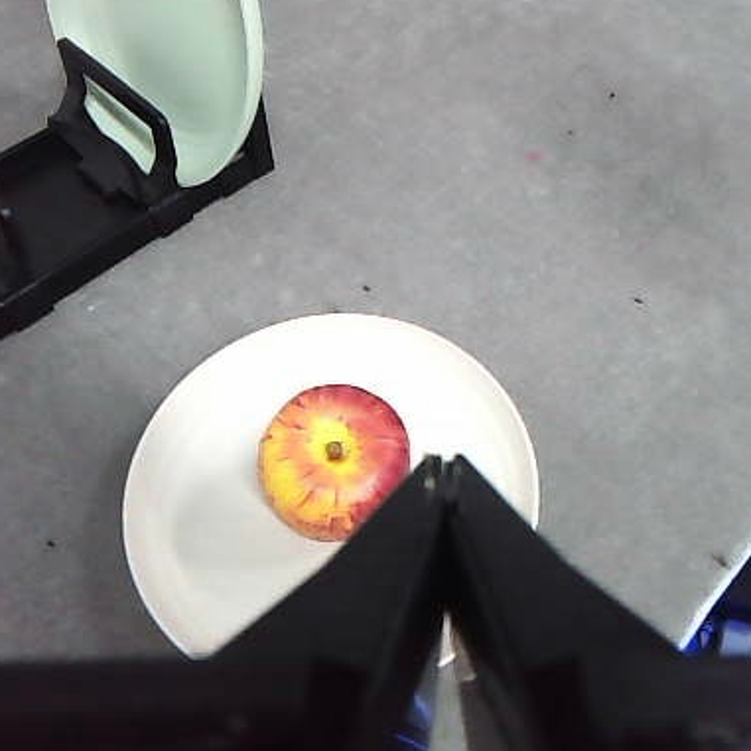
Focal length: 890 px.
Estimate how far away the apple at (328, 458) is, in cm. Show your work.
Real span ≈ 7.4 cm
Edge pixels: (275, 512), (384, 403)
Span in pixels = √((384 − 275)² + (512 − 403)²) = 154 px
Distance = focal length × real span / span in pixels = 890 × 7.4 / 154 = 42.8 cm
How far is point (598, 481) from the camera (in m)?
0.47
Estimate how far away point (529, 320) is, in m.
0.53
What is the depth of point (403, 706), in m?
0.09
